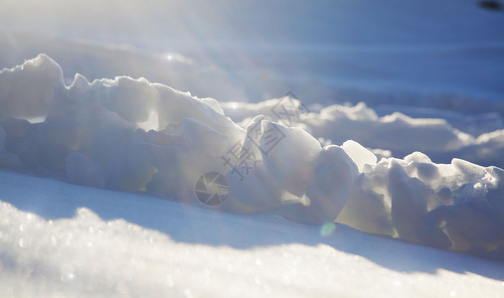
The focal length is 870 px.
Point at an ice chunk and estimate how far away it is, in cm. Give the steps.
Position in the image: (407, 202)
Edge pixels: (398, 163), (414, 240)
Size in pixels = √((414 − 398)² + (240 − 163)²) = 79 px
True size ≈ 13.0 cm
Distance = focal length × true size / size in pixels = 870 × 13.0 / 79 = 143.2 cm
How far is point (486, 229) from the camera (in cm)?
139.8
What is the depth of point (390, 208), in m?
1.46
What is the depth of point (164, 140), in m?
1.52
